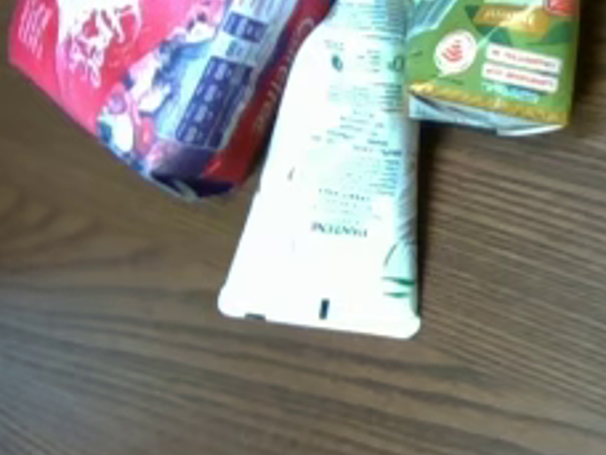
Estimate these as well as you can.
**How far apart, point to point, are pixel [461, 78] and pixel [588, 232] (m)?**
The distance is about 0.076 meters.

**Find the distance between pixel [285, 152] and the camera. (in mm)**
Approximately 334 millimeters.

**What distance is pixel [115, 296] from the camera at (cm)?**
I'd estimate 46.4 centimeters.

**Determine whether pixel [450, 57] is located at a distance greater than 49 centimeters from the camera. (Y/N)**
N.

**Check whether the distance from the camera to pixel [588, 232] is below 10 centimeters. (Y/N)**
N.

